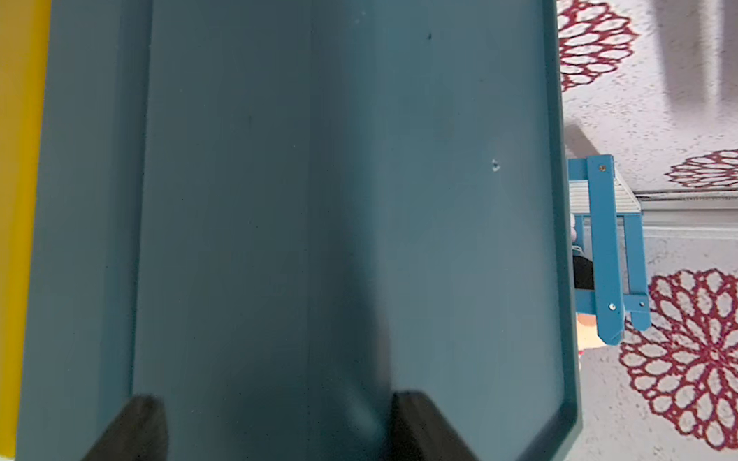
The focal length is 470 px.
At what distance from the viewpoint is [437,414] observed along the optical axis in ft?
0.300

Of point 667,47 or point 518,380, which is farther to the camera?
point 667,47

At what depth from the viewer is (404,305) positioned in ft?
0.371

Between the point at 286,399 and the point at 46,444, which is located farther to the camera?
the point at 46,444

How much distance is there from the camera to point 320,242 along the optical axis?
84 mm

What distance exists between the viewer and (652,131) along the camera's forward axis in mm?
550

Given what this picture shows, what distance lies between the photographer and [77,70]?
13.8cm

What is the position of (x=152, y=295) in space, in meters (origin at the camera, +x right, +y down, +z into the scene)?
(-0.054, 0.015, 0.112)

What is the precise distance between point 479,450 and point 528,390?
0.163ft

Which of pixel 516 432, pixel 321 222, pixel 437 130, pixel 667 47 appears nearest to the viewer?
pixel 321 222

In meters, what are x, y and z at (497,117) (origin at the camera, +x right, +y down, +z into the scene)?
(0.045, -0.040, 0.177)

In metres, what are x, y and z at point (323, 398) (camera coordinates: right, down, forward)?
(-0.008, 0.026, 0.084)

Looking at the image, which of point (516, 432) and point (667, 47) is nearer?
point (516, 432)

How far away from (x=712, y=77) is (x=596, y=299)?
22.0 centimetres

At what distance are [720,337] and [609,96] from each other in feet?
1.532

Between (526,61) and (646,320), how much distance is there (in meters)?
0.693

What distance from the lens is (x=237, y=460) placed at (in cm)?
9.4

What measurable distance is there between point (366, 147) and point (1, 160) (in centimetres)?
17.0

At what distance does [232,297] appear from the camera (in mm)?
96

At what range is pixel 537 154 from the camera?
216mm

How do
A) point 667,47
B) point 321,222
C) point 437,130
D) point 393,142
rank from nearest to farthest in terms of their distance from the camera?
point 321,222
point 393,142
point 437,130
point 667,47

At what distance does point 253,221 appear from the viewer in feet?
0.306
